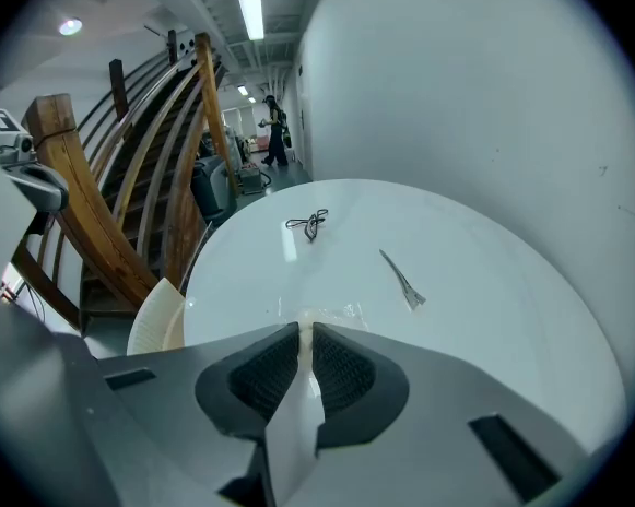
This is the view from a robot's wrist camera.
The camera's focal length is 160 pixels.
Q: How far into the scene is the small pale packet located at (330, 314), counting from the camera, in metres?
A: The small pale packet located at (330, 314) sits about 0.162 metres away.
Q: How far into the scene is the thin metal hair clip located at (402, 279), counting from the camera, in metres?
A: The thin metal hair clip located at (402, 279) sits about 0.187 metres away.
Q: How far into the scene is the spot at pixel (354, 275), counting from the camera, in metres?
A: The spot at pixel (354, 275) sits about 0.196 metres away.
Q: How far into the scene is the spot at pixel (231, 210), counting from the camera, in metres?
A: The spot at pixel (231, 210) sits about 1.825 metres away.
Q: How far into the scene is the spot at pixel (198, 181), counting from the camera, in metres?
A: The spot at pixel (198, 181) sits about 1.310 metres away.
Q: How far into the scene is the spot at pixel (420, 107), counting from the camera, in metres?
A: The spot at pixel (420, 107) sits about 0.398 metres away.
